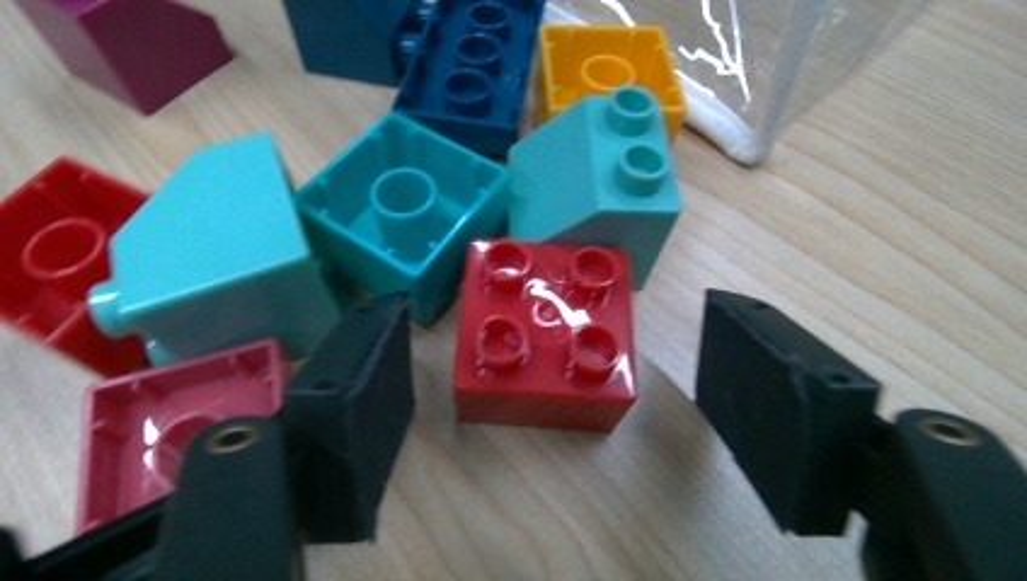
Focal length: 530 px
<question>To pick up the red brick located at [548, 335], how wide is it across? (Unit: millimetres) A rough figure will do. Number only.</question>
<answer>31</answer>
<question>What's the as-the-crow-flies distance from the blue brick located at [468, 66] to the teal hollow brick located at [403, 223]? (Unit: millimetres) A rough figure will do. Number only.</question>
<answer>62</answer>
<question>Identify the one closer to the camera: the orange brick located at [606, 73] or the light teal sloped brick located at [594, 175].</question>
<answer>light teal sloped brick</answer>
